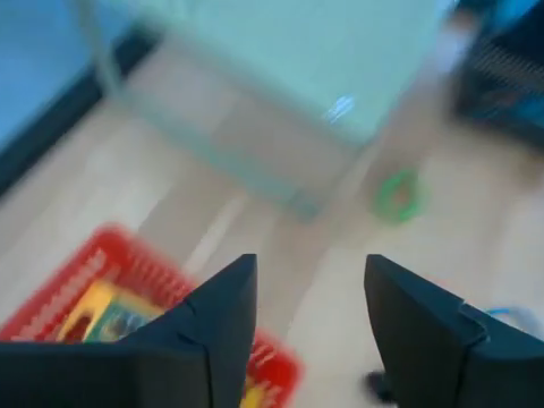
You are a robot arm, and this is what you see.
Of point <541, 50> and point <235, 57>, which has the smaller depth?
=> point <235, 57>
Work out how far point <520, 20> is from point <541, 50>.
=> 1.7 in
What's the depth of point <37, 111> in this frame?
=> 11.8 in
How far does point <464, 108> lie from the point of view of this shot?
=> 14.4 in
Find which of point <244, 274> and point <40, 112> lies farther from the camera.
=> point <40, 112>
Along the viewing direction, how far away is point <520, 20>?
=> 16.5 in
